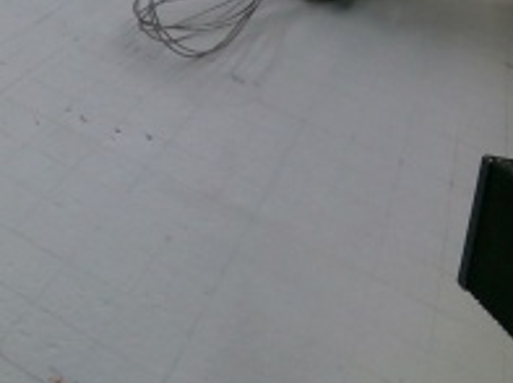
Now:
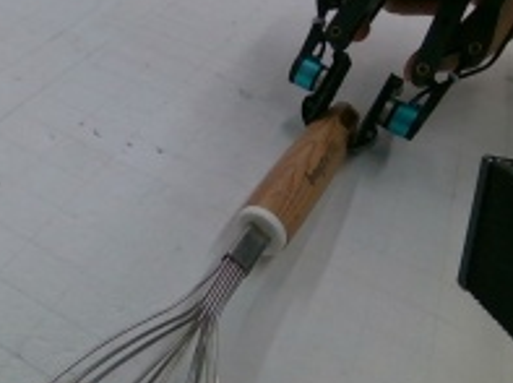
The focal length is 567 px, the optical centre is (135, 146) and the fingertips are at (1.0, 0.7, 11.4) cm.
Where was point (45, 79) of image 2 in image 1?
[30, 63]
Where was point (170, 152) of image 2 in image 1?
[160, 138]
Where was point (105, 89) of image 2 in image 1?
[93, 74]
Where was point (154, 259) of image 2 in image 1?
[142, 249]
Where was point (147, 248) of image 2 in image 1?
[135, 238]
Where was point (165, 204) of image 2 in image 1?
[154, 192]
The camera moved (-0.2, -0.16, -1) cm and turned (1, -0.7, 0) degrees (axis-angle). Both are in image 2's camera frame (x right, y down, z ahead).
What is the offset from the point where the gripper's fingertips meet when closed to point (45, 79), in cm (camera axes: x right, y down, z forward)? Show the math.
In image 1: (30, 63)
Lens distortion: small
With the camera's turn undone = (30, 63) rotated by (-1, 0.7, 0) degrees = (37, 73)
Parallax in x = 37 - 45 = -8 px, too small to triangulate
Depth ~ 29.4 cm
Right of the camera = (x - centre x) * depth / focal length = (45 - 135) * 29.4 / 567 = -4.7 cm
Down from the camera = (y - centre y) * depth / focal length = (79 - 146) * 29.4 / 567 = -3.5 cm
Offset = (right, down, depth) - fingertips = (-4.7, -3.5, 29.4) - (1.0, 0.7, 11.4) = (-5.7, -4.2, 18.0) cm
Between the fingers? no
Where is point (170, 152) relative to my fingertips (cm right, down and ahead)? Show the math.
In image 1: (160, 138)
Lens distortion: small
With the camera's turn undone = (160, 138) rotated by (-1, 0.7, 0) degrees = (167, 148)
Parallax in y = 148 - 152 = -4 px, too small to triangulate
Depth ~ 26.3 cm
Right of the camera = (x - centre x) * depth / focal length = (170 - 135) * 26.3 / 567 = 1.6 cm
Down from the camera = (y - centre y) * depth / focal length = (152 - 146) * 26.3 / 567 = 0.3 cm
Offset = (right, down, depth) - fingertips = (1.6, 0.3, 26.3) - (1.0, 0.7, 11.4) = (0.6, -0.4, 14.9) cm
Between the fingers? no
